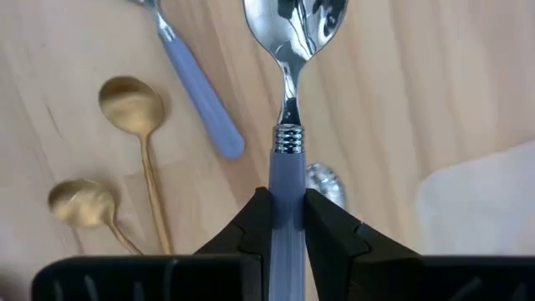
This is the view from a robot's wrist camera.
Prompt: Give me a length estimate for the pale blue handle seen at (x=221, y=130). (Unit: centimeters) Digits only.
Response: 8.9

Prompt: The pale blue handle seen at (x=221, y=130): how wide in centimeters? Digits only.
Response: 1.6

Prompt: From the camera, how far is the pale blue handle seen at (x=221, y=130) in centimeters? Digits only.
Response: 18.3

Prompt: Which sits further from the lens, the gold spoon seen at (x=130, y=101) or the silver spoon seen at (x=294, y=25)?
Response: gold spoon

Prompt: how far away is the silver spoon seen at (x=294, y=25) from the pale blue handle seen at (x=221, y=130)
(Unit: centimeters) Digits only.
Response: 10.4

